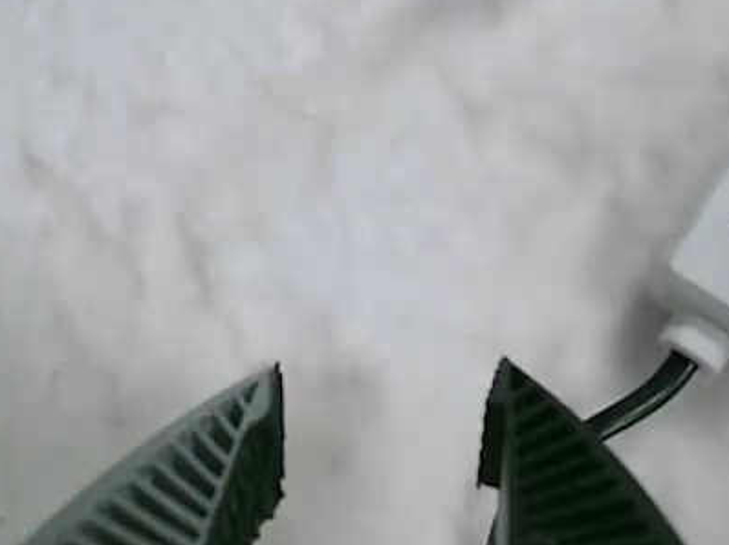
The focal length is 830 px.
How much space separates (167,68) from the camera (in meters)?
0.200

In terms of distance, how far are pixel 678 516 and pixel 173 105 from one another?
0.140 meters

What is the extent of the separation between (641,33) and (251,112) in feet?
0.286

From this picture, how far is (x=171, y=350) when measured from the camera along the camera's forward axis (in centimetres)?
18.1

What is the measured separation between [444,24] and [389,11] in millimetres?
14

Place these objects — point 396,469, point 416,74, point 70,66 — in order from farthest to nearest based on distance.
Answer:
point 70,66
point 416,74
point 396,469

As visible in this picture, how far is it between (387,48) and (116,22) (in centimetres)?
7.2

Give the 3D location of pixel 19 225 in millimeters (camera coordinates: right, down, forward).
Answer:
(-84, -11, 198)

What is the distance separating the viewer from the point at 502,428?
0.116 meters

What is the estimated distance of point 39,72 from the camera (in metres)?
0.208

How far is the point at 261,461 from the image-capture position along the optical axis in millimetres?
114

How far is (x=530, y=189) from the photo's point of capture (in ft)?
0.566

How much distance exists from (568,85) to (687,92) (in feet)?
0.077

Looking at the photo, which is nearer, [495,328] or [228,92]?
[495,328]

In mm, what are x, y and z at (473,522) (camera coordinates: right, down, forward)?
(20, 47, 159)

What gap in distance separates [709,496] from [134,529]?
0.105 meters

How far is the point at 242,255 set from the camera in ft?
0.602

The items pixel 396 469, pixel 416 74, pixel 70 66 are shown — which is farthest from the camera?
pixel 70 66

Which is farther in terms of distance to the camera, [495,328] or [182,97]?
[182,97]

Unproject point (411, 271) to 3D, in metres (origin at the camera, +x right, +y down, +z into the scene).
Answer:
(0.010, 0.000, 0.174)

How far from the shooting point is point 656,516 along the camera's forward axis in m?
0.095

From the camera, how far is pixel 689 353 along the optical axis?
0.147m

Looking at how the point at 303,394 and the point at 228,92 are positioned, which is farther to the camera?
the point at 228,92
